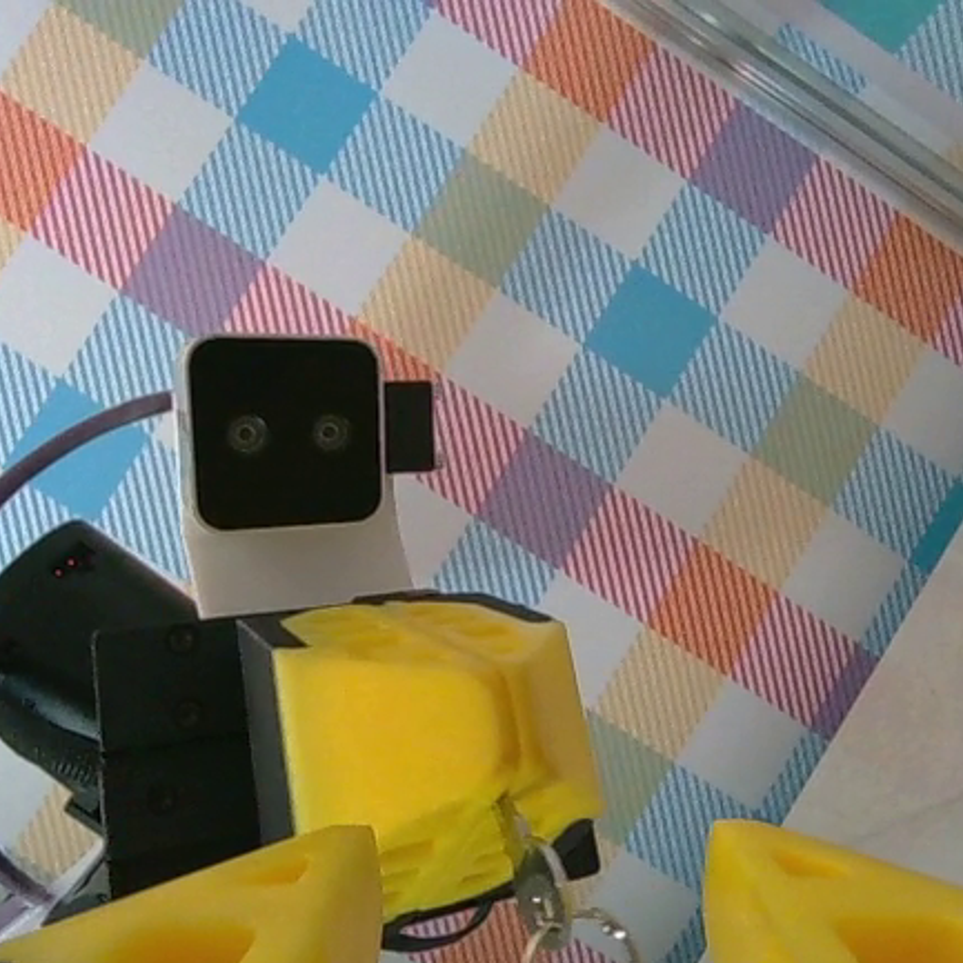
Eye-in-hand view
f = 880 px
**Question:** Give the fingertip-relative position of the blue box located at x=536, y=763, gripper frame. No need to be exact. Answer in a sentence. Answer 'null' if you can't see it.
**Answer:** null

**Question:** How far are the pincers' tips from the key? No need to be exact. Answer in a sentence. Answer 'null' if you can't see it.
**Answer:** That's about 3 cm.

